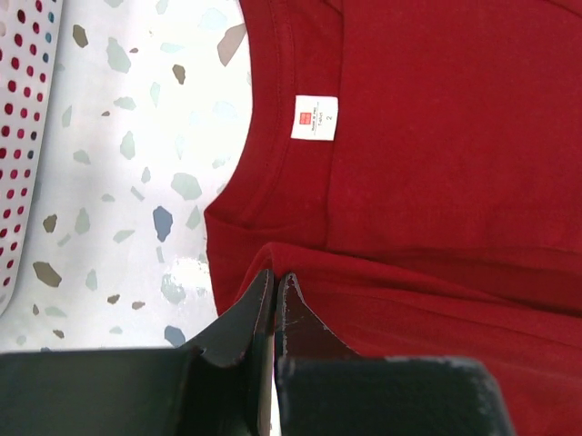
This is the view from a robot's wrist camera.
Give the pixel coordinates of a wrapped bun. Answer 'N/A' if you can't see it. N/A
how far away is the small white rectangular label from the camera in this shot
In millimeters, please. Leave out the unit. Answer 'N/A' if you can't see it. 207
